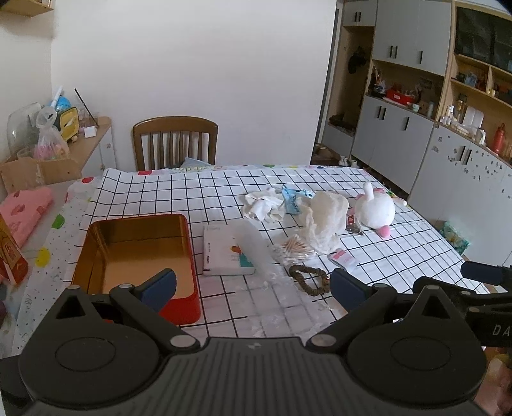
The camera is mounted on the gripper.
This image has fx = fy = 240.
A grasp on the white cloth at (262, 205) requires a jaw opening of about 98 millimeters.
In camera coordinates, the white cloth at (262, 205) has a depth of 532 millimeters.
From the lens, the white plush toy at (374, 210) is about 500 millimeters away.
